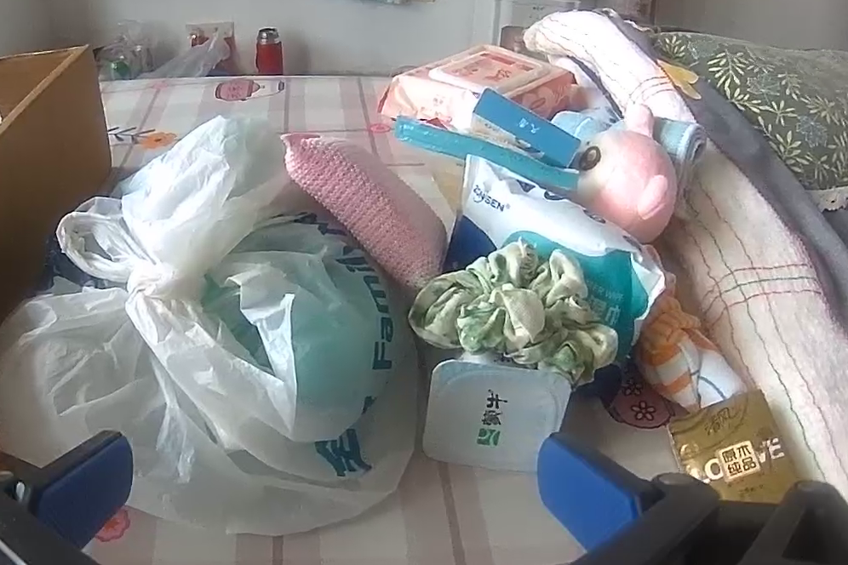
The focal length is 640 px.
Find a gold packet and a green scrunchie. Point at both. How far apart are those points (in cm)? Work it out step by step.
Gold packet: at (728, 444), depth ≈ 28.2 cm
Green scrunchie: at (515, 305), depth ≈ 28.1 cm
Difference in the image plane ≈ 14.4 cm
Depth difference = 28.2 − 28.1 = 0.1 cm
Total distance = √(difference in the image plane² + depth difference²) = √(14.4² + 0.1²) = 14.4 cm
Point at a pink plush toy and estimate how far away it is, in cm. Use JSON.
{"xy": [628, 183], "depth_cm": 36.6}
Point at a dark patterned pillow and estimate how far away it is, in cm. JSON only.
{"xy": [841, 117], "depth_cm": 45.9}
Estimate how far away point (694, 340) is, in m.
0.323
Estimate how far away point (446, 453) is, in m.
0.312
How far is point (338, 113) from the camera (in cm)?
64.3
